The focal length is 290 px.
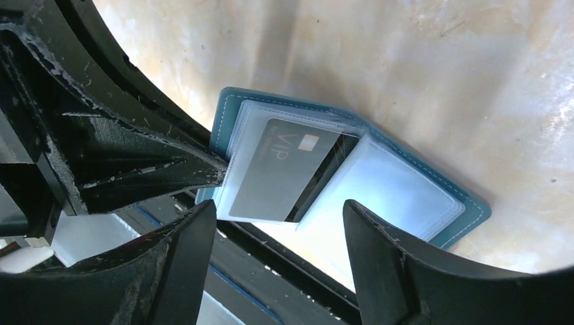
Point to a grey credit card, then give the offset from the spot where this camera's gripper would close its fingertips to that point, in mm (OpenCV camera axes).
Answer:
[281, 168], offset (0, -18, 25)

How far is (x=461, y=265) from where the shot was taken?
71 millimetres

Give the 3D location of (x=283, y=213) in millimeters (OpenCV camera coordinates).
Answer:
(-3, 34, 205)

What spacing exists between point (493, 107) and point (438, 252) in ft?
0.269

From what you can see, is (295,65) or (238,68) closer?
(295,65)

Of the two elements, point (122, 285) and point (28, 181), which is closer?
point (122, 285)

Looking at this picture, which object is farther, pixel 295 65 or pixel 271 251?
pixel 271 251

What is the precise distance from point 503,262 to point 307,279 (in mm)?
152

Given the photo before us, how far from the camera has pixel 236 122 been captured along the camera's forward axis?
148mm

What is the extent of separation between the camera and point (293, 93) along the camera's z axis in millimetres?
182

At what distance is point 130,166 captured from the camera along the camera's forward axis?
142 mm

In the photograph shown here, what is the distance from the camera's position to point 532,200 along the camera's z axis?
0.441 ft

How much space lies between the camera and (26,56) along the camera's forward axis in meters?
0.088

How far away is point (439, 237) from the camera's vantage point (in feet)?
0.530

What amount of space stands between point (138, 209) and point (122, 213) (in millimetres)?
49

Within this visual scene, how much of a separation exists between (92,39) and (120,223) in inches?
15.39

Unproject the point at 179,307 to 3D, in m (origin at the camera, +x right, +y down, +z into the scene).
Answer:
(-0.036, 0.048, 0.097)

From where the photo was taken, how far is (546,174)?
12.7cm
